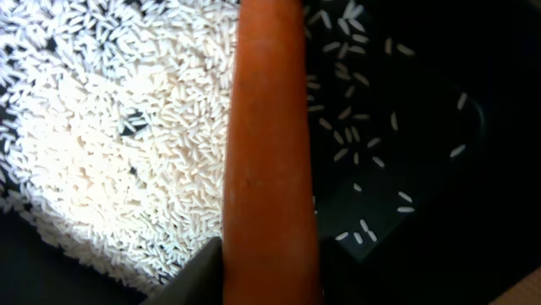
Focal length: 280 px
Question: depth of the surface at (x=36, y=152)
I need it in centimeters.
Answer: Around 12.2 cm.

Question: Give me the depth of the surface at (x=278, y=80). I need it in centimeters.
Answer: I'd estimate 7.7 cm.

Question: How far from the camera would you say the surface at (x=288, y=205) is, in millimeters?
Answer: It's 72 mm away.

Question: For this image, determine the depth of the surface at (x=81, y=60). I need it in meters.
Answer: It's about 0.109 m away.

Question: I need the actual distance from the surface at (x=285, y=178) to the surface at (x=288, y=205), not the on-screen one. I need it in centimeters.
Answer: Roughly 0.7 cm in a straight line.

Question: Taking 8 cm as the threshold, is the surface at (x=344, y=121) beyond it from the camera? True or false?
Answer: True.

